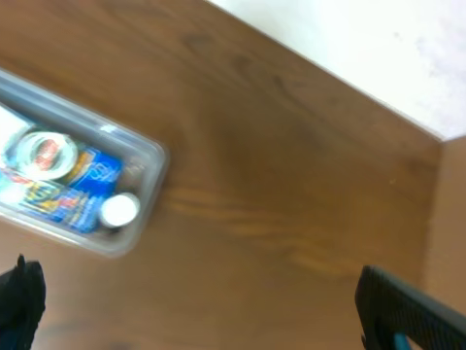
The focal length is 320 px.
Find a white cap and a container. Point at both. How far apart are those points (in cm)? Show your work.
White cap: pixel (119, 208), depth ≈ 32.3 cm
Container: pixel (52, 113), depth ≈ 43.2 cm
Gap across the image ≈ 16.9 cm
Depth gap = 43.2 − 32.3 = 10.9 cm
Straight-line distance = √(gap across the image² + depth gap²) = √(16.9² + 10.9²) = 20.1 cm
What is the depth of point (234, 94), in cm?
52.5
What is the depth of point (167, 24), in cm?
51.2
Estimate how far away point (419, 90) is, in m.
0.554
